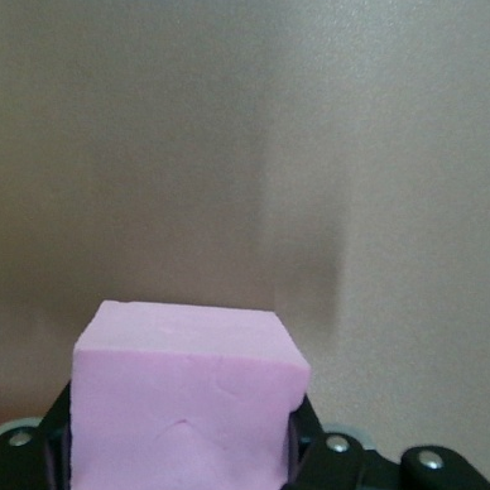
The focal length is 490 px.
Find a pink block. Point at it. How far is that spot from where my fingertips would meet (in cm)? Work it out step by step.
Where the fingertips would meet: pixel (187, 411), depth ≈ 16.4 cm
Pink block: pixel (185, 390), depth ≈ 12.3 cm
Ahead = object depth − fingertip depth = 12.3 − 16.4 = -4.1 cm
Right of the fingertips ≈ 0.2 cm
Down from the fingertips ≈ -2.1 cm
Distance = √(ahead² + right² + down²) = √((-4.1)² + 0.2² + (-2.1)²) = 4.6 cm
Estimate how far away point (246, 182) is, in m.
0.18
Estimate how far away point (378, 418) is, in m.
0.18
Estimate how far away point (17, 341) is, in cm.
18.8
